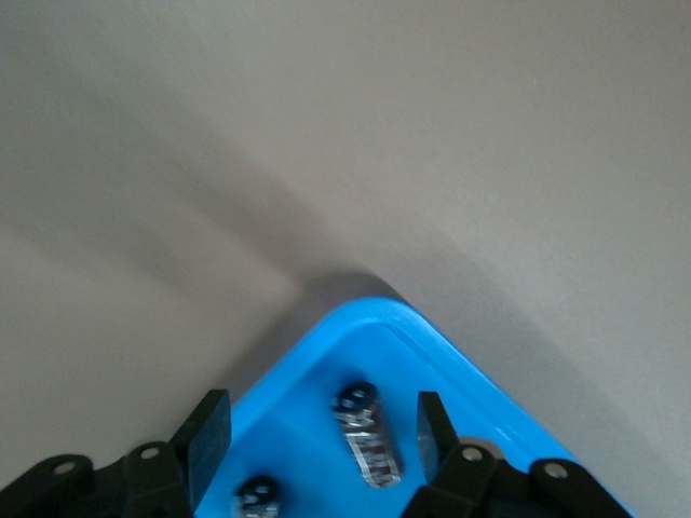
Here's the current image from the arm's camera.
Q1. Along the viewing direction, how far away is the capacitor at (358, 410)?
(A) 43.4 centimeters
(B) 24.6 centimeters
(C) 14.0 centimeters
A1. B

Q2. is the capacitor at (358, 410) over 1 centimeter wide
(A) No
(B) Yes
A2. B

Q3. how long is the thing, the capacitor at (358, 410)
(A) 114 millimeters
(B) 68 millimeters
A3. B

